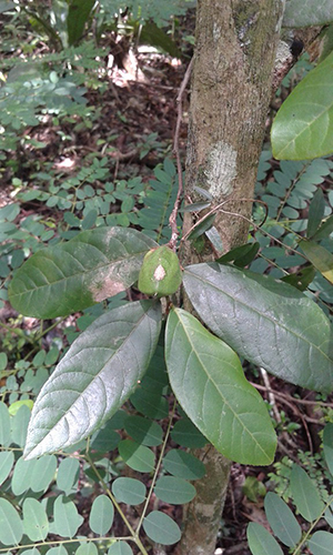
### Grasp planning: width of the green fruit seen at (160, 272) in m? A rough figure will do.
Best guess: 0.03m.

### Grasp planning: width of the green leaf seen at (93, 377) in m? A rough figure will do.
Best guess: 0.05m.

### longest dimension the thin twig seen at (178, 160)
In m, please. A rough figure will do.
Roughly 0.15m at its longest.

